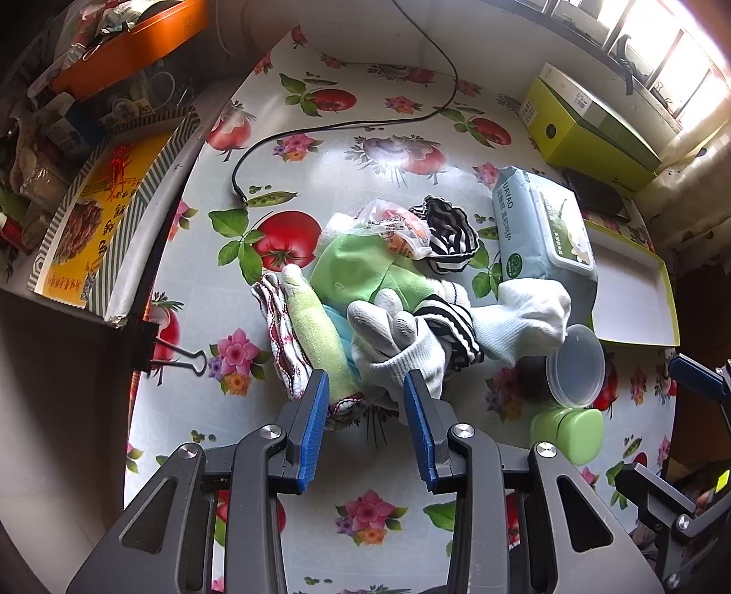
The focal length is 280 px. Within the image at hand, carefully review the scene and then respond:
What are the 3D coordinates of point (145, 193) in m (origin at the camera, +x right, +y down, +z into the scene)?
(-0.273, -0.142, 0.252)

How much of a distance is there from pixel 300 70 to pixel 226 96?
14.2 centimetres

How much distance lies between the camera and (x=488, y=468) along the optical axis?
0.06 meters

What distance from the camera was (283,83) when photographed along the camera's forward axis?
1.003 ft

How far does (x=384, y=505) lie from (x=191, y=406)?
0.19 metres

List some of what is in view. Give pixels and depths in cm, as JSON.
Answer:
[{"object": "red-patterned cloth", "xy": [281, 338], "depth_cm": 16.9}, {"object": "counter", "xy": [365, 137], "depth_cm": 30.4}, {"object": "white sock", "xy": [525, 320], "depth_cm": 17.1}, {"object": "striped sock", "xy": [450, 327], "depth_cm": 17.0}, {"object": "grey-white work glove", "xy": [395, 347], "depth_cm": 14.4}, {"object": "green towel", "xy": [320, 334], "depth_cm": 16.5}]

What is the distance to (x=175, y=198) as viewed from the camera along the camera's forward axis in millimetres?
288

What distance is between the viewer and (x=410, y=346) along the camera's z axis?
14.5cm

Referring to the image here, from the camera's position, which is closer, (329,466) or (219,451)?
(219,451)

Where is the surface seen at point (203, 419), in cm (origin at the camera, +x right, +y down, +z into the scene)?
(-13.9, 9.8, 20.1)

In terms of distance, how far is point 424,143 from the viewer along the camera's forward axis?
310mm

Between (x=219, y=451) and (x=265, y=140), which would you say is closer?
(x=219, y=451)

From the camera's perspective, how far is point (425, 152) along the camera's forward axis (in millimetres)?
305

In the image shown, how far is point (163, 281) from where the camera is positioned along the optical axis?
9.08 inches

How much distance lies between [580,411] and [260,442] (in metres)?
0.23

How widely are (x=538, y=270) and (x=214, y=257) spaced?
298mm

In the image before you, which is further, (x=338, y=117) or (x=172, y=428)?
(x=338, y=117)

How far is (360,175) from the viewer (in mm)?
283
